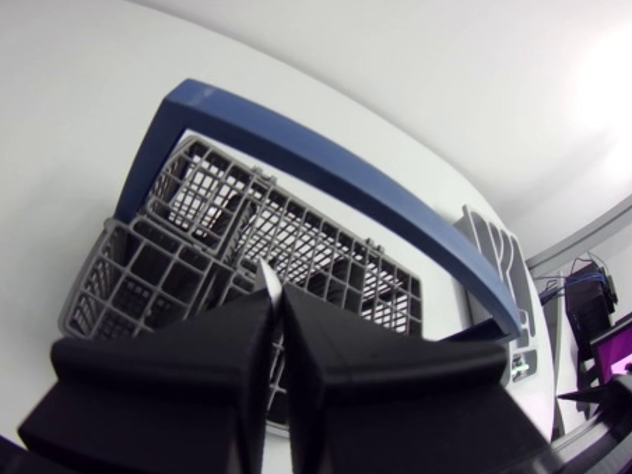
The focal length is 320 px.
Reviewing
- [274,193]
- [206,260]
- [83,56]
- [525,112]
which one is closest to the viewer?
[206,260]

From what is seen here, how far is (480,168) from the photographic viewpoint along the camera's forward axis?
2.668ft

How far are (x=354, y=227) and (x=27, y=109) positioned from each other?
0.441 metres

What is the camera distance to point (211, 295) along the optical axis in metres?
0.162

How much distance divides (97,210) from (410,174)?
54.5 cm

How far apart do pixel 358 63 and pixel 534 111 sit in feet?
1.588

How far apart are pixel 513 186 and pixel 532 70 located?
43.3 cm

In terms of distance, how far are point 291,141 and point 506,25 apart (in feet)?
2.147

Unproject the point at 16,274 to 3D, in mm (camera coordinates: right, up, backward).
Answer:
(-240, -38, -170)

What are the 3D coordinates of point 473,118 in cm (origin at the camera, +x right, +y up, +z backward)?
(38.9, 27.6, -66.4)

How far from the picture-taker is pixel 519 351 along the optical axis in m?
0.509

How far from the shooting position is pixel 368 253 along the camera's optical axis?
24.0 centimetres

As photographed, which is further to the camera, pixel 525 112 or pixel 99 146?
pixel 525 112

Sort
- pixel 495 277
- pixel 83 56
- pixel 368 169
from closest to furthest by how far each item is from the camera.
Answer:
1. pixel 368 169
2. pixel 495 277
3. pixel 83 56

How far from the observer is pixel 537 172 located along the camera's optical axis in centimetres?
81.6

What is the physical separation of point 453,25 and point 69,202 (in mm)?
665

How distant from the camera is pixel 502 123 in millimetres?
668

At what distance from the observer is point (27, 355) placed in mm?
153

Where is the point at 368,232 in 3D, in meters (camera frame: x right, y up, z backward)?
(0.074, 0.005, -0.445)

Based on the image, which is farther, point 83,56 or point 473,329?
point 83,56

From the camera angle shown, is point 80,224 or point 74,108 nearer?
point 80,224

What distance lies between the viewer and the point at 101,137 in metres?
0.267

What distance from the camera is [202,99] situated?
88 mm
